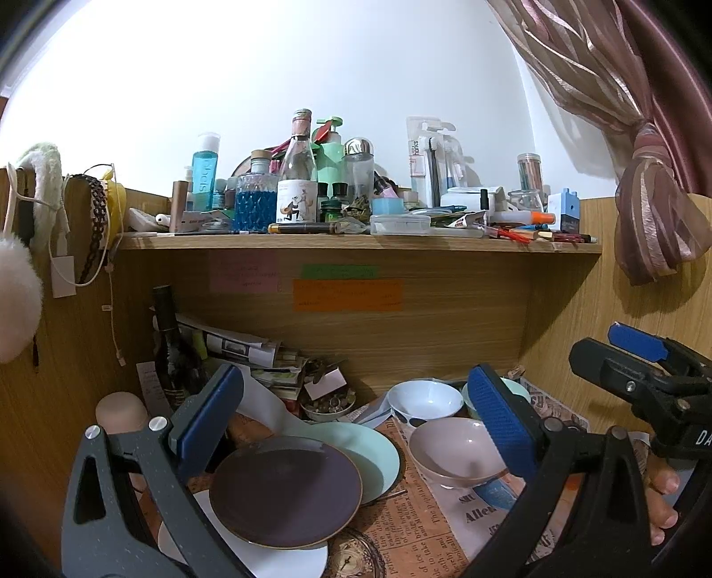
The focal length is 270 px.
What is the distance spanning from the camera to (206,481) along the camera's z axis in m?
0.28

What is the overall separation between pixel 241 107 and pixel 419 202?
40.4 cm

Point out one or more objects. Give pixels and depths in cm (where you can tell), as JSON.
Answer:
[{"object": "mint green plate", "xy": [374, 449], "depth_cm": 37.8}, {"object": "white plate", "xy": [285, 560]}, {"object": "dark wine bottle", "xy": [171, 351], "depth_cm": 28.0}, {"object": "crowded shelf", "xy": [356, 242], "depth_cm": 28.4}, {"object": "pink bowl", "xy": [454, 451], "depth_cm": 36.3}, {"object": "white bowl", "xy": [425, 398], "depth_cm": 50.3}]

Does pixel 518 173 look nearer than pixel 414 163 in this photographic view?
No

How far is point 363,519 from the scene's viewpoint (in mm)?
242

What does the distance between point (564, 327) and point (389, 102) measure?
1.855 ft

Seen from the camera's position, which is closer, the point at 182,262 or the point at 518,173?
the point at 182,262

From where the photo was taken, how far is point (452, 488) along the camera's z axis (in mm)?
282

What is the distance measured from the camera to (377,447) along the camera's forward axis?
38.0 centimetres

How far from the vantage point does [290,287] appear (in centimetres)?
49.6

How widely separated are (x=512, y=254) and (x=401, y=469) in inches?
18.51

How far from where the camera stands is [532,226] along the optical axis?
330 mm

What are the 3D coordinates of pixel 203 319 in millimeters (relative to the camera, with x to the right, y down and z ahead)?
(-301, 67, 484)

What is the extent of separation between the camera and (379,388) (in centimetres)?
54.3

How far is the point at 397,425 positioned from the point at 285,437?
0.665 ft

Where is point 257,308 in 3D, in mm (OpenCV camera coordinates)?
(-182, 43, 495)

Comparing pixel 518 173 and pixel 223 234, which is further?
pixel 518 173

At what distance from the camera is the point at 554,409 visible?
401mm
